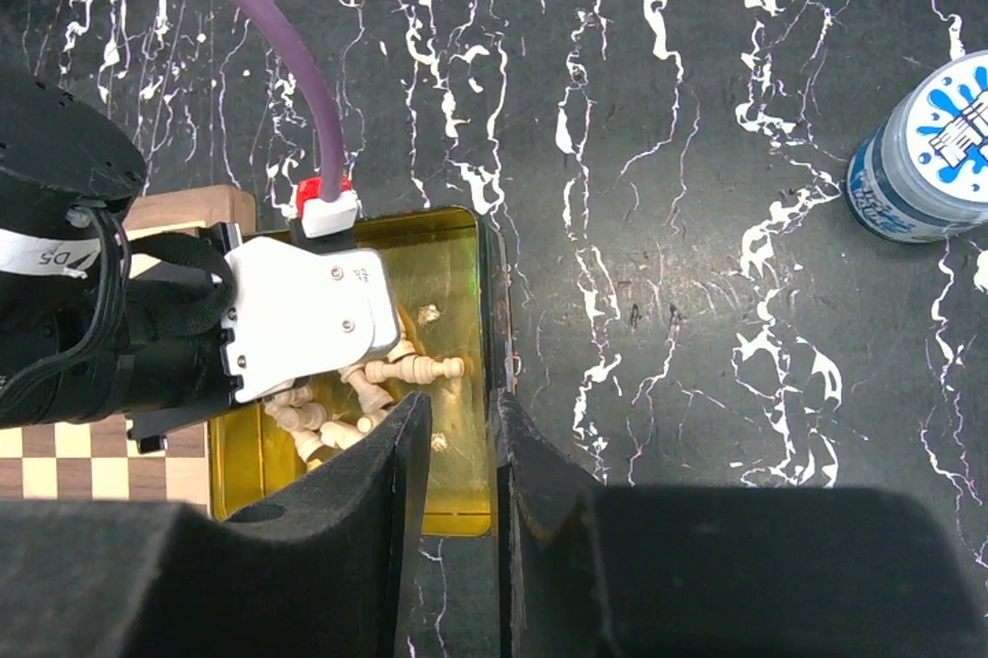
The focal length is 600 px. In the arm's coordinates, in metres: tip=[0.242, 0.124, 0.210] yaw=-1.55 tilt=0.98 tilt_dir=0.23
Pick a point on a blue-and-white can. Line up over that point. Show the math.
Blue-and-white can: at (968, 144)
Spot straight below the gripper: (573, 388)
Gap right in the picture ≈ 0.169 m
Gap up in the picture ≈ 0.096 m
Picture right, in the arm's axes = (cos(yaw), sin(yaw)) = (cos(-1.55), sin(-1.55)) = (0.021, -1.000)
Picture up, in the arm's axes = (-sin(yaw), cos(yaw)) = (1.000, 0.021)
Move = gap right × picture right + gap up × picture up = 0.169 × (0.021, -1.000) + 0.096 × (1.000, 0.021) = (0.100, -0.167) m
Goal = tip + move = (0.242, 0.124) + (0.100, -0.167) = (0.342, -0.043) m
Length of the move = √(0.100² + (-0.167)²) = 0.195 m
Lined up to begin with (within 0.02 m)? 0.195 ≥ 0.02, so no
